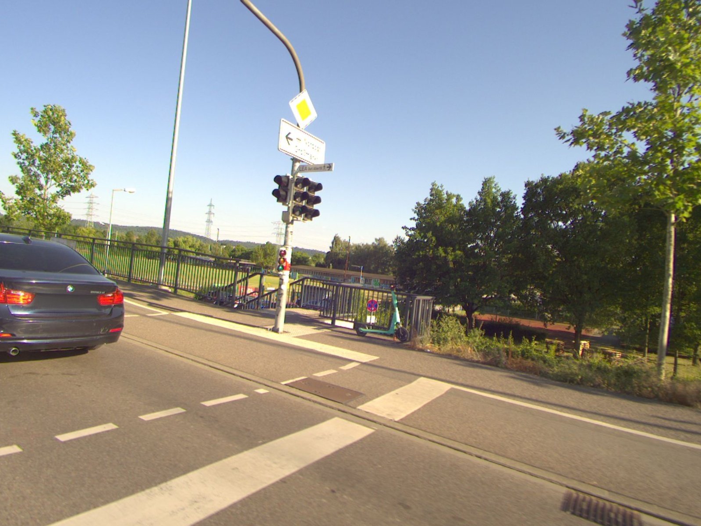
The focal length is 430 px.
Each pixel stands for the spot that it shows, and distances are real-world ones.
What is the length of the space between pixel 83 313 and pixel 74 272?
0.72m

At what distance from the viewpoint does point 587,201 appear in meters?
8.44

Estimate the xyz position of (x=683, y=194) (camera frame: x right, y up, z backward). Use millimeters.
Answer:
(5693, 1118, -7586)

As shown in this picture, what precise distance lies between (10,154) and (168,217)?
1098 centimetres

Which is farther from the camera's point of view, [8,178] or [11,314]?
[8,178]

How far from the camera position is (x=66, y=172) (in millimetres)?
20457

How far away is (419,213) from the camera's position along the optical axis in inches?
1550

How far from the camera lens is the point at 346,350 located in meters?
7.92

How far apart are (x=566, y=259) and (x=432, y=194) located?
11.3m

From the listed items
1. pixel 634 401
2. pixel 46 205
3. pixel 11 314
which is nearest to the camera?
pixel 11 314

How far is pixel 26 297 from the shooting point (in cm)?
412

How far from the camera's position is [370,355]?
25.6 feet

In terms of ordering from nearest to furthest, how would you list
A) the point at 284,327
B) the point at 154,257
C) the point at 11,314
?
the point at 11,314, the point at 284,327, the point at 154,257

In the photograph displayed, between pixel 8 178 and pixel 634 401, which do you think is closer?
pixel 634 401

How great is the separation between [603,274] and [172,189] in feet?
99.9

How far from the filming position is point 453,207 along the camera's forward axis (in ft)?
112

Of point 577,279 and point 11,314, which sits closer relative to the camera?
point 11,314

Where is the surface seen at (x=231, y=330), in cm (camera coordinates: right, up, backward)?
(-242, -132, -864)

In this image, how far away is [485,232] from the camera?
34.2 metres

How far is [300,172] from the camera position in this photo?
9120 millimetres

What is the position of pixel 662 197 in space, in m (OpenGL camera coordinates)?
(6.06, 1.21, -8.62)

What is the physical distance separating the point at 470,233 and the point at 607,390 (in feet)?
93.5

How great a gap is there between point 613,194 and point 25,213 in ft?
75.0
